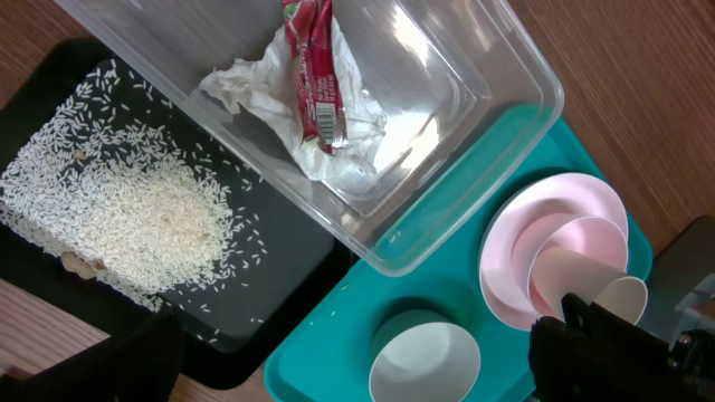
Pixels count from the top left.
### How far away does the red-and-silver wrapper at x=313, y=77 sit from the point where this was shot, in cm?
27.2 centimetres

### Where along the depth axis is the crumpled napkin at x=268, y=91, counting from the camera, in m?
0.259 metres

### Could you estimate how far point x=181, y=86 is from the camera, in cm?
27.3 centimetres

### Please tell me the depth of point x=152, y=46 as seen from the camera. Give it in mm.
273 millimetres

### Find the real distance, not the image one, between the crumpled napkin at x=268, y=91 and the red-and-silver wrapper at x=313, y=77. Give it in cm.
3.6 centimetres

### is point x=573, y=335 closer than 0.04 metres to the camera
no

